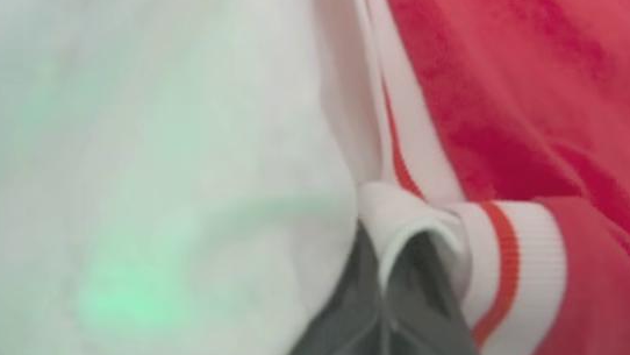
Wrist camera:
**Question:** what is distance of pixel (557, 143) to the camera
(A) 13.9 cm
(B) 8.4 cm
**Answer:** (A) 13.9 cm

**Question:** Tell me the distance from the viewpoint to pixel (529, 177).
(A) 26.0 cm
(B) 6.4 cm
(C) 3.2 cm
(D) 12.9 cm
**Answer:** (D) 12.9 cm

**Question:** How far is pixel (575, 71) from where the picture was taken?
(A) 15.1 cm
(B) 8.8 cm
**Answer:** (A) 15.1 cm

**Question:** What is the distance between the camera and pixel (527, 26)?
(A) 65.2 cm
(B) 30.7 cm
(C) 14.5 cm
**Answer:** (C) 14.5 cm

**Question:** Tell me how far into the scene pixel (538, 157) sits, measured from the camera.
(A) 5.9 cm
(B) 4.0 cm
(C) 8.8 cm
(D) 13.0 cm
**Answer:** (D) 13.0 cm

**Question:** Is pixel (563, 50) in excess of 30 cm from the lens?
(A) Yes
(B) No
**Answer:** (B) No

**Question:** Give me the range from the camera to pixel (559, 72).
(A) 23.1 cm
(B) 56.8 cm
(C) 36.2 cm
(D) 14.7 cm
**Answer:** (D) 14.7 cm

